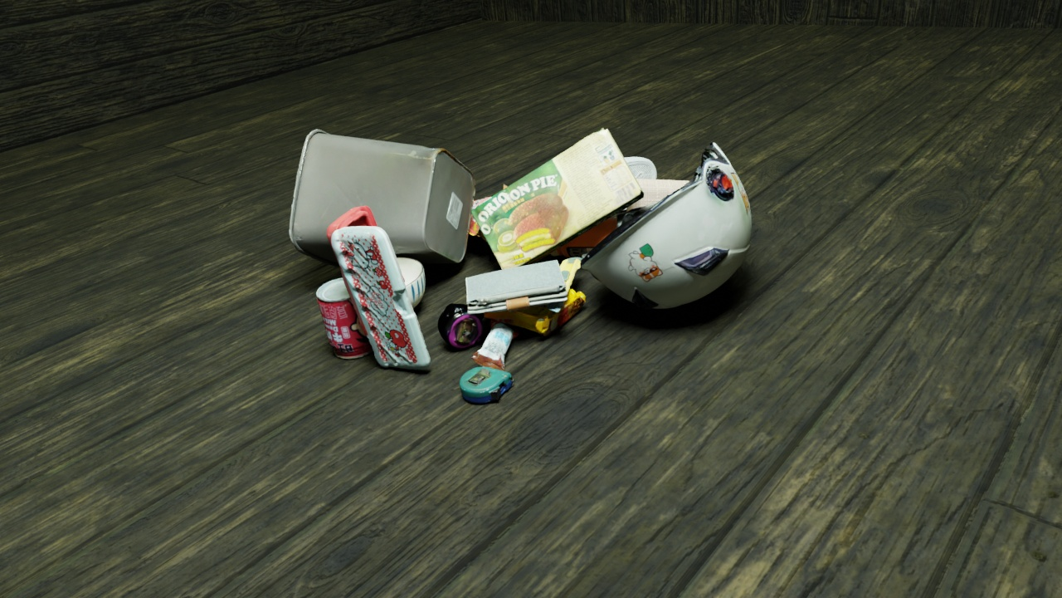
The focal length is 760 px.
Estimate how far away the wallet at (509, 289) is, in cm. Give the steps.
Opposite edges: (465, 296), (565, 279)
Actual size ≈ 13.3 cm
Size in the image = √((565 - 465)² + (296 - 279)²) = 101 px
Depth = focal length · actual size / size in the image = 760 · 13.3 / 101 = 100.1 cm
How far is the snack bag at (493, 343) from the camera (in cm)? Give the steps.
Opposite edges: (499, 322), (487, 366)
Actual size ≈ 5.9 cm
Size in the image = √((499 - 487)² + (366 - 322)²) = 46 px
Depth = focal length · actual size / size in the image = 760 · 5.9 / 46 = 97.5 cm
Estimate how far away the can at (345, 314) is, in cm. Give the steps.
Opposite edges: (324, 283), (356, 359)
Actual size ≈ 11.0 cm
Size in the image = √((356 - 324)² + (359 - 283)²) = 82 px
Depth = focal length · actual size / size in the image = 760 · 11.0 / 82 = 102.0 cm
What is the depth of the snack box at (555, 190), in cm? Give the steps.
Opposite edges: (470, 234), (618, 147)
Actual size ≈ 25.9 cm
Size in the image = √((618 - 470)² + (234 - 147)²) = 172 px
Depth = focal length · actual size / size in the image = 760 · 25.9 / 172 = 114.4 cm
